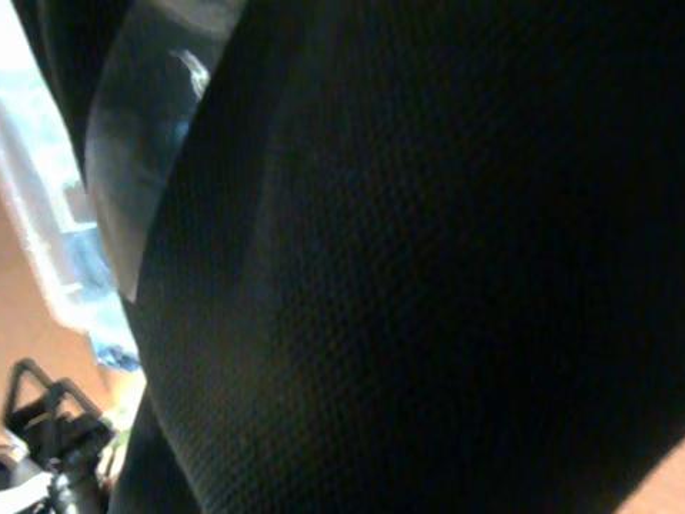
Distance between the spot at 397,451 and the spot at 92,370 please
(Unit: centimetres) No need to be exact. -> As the crow flies, the spot at 397,451 to the spot at 92,370 is 120 cm.
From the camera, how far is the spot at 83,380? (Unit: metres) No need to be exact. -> The z-distance from the camera to the spot at 83,380 is 1.06 m.
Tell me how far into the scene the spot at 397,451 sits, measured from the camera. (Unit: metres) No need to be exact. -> The z-distance from the camera to the spot at 397,451 is 0.06 m.
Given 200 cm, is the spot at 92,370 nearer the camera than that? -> Yes.
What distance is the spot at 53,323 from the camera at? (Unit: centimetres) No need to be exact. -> Looking through the camera, the spot at 53,323 is about 103 cm away.
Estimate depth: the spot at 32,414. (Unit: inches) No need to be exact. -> From where the picture was taken, the spot at 32,414 is about 21 in away.
